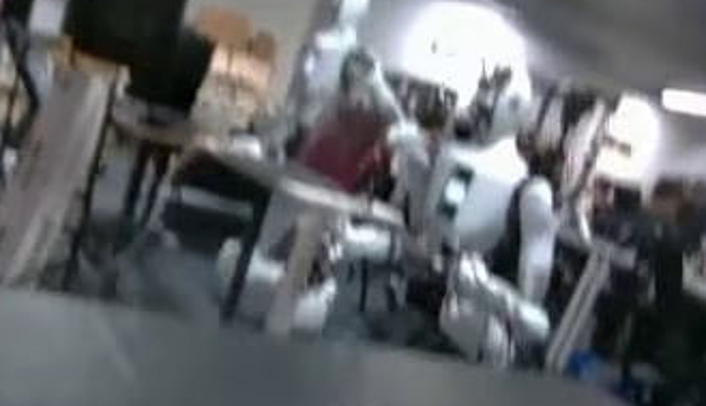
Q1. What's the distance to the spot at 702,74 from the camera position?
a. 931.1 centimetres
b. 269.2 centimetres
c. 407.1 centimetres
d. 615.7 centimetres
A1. d

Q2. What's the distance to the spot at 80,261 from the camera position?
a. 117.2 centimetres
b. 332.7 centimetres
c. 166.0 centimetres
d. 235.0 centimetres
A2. d

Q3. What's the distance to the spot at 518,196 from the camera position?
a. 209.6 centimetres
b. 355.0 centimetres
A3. a

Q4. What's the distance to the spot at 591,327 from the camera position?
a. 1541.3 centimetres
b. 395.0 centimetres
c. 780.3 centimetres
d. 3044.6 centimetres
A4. b

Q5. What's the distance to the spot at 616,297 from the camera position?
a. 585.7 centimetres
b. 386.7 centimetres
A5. b

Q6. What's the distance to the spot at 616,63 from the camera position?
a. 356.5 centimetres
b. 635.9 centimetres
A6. b

